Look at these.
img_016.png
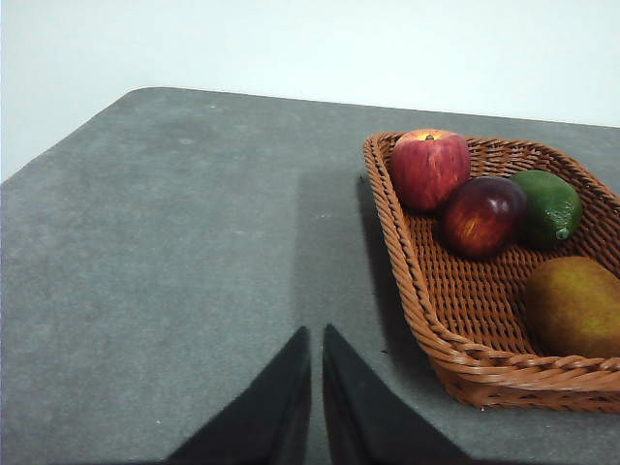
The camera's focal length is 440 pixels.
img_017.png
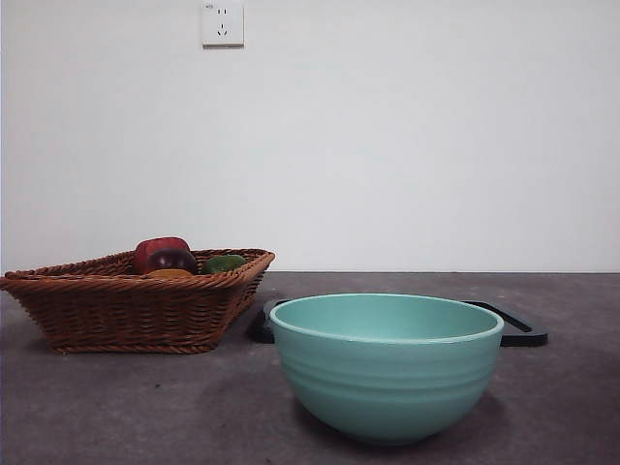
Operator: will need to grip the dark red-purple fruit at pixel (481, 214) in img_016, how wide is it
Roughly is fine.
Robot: about 67 millimetres
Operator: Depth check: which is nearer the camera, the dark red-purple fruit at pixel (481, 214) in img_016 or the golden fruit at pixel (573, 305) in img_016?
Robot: the golden fruit
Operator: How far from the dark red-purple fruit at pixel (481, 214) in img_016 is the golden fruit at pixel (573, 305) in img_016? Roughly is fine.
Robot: about 92 millimetres
